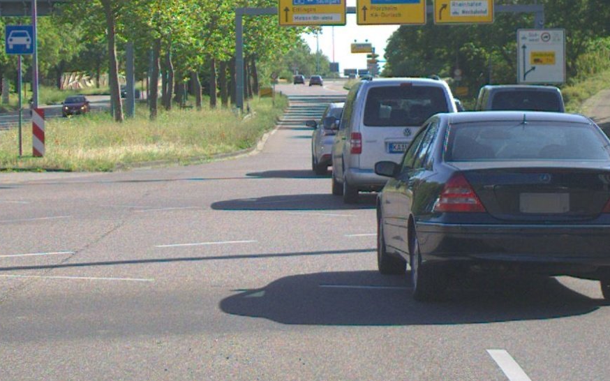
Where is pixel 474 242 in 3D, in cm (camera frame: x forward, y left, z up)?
(1681, -119, -36)

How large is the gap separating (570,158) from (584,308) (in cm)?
118

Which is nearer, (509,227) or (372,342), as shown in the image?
(372,342)

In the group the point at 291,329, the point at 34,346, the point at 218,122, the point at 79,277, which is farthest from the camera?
the point at 218,122

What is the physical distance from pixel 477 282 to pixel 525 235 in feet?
2.91

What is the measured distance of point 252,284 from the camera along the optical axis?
764 inches

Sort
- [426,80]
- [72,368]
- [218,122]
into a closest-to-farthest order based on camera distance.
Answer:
1. [72,368]
2. [426,80]
3. [218,122]

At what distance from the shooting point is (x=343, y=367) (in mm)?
13774

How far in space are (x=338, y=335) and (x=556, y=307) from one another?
2629mm

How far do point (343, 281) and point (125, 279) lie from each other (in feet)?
5.92

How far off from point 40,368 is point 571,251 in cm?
452

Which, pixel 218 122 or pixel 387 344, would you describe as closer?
pixel 387 344

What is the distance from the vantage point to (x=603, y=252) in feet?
54.6

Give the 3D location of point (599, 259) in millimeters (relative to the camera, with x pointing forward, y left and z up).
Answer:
(16564, -2031, -475)

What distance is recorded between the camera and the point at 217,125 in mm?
60331

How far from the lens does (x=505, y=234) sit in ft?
54.7

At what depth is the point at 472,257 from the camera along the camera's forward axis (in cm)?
1682

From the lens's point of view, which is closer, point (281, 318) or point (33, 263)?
point (281, 318)

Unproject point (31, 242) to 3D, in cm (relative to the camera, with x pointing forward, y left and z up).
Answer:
(2494, 286, -54)

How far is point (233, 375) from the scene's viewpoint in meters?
13.3

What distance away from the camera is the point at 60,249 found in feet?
77.9

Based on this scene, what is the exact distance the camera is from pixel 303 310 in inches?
676

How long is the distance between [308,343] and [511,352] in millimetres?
1275
